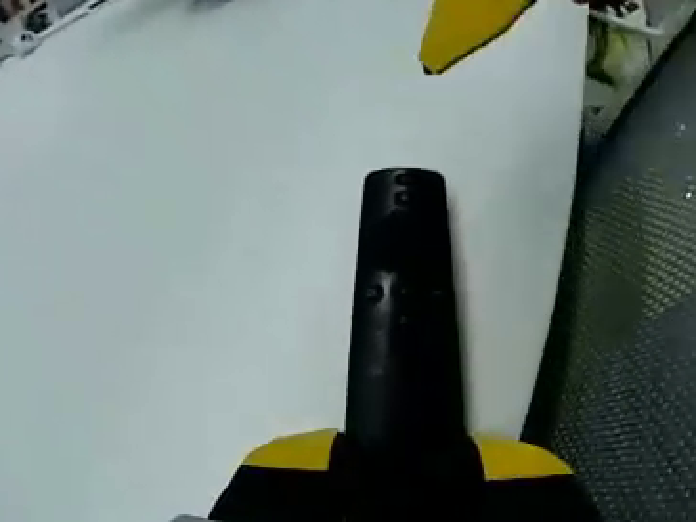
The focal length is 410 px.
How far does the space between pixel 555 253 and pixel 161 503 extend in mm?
188

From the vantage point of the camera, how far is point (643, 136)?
146 millimetres

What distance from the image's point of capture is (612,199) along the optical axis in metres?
0.153

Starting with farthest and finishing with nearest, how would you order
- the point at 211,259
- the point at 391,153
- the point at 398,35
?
the point at 398,35 → the point at 391,153 → the point at 211,259

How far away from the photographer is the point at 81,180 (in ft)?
0.782

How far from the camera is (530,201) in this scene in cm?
17.5

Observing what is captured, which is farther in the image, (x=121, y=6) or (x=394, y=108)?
(x=121, y=6)

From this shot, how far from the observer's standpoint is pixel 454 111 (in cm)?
22.4

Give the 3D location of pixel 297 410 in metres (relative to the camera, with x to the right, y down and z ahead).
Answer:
(-0.019, 0.053, 0.137)

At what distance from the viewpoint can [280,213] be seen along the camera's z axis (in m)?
0.192

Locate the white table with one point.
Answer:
[123, 314]

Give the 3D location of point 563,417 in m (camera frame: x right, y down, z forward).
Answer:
(0.074, 0.058, 0.122)

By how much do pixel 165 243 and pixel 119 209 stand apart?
53mm

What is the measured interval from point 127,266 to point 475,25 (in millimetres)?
188

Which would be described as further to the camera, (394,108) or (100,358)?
(394,108)

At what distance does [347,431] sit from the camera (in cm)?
11.3

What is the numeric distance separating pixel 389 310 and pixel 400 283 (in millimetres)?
10

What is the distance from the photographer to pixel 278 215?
192 mm

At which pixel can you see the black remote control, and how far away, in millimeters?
(404, 333), 123 millimeters
